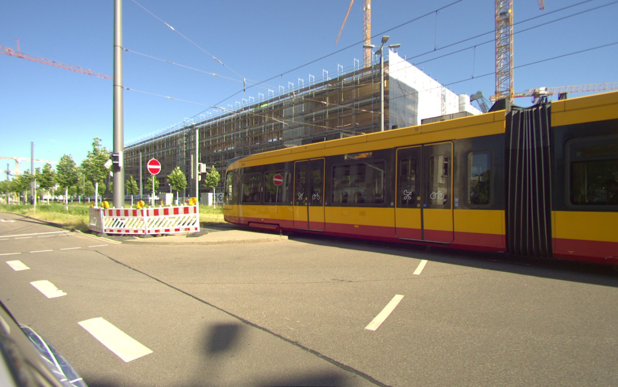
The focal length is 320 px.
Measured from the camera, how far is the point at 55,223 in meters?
18.4

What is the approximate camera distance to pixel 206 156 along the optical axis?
78.8m

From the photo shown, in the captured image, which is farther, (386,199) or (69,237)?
(69,237)

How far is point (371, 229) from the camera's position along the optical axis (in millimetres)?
9146

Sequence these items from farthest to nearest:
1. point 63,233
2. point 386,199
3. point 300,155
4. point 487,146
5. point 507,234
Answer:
point 63,233, point 300,155, point 386,199, point 487,146, point 507,234

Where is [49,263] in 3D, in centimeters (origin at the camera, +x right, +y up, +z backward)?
(-601, -163, -758)

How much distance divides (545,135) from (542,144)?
18 cm

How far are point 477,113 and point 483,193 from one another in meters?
2.07

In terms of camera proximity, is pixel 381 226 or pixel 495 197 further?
pixel 381 226

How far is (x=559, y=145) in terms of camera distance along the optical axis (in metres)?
6.15

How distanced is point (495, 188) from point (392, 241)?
112 inches

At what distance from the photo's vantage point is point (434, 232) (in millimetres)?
7815

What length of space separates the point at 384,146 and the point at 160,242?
7.36 meters

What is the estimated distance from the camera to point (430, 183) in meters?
8.04

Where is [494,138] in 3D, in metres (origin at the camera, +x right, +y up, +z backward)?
(4.18, 1.15, -7.05)

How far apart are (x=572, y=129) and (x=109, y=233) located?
570 inches

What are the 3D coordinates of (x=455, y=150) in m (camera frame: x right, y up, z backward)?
(3.57, 0.97, -7.60)

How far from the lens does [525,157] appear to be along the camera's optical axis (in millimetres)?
6581

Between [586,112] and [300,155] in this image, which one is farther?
[300,155]

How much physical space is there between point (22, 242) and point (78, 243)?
7.35ft

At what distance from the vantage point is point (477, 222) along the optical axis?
23.9 ft

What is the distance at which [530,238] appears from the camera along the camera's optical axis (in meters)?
6.42

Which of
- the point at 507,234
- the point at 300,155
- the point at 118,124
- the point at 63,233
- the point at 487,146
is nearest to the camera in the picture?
the point at 507,234
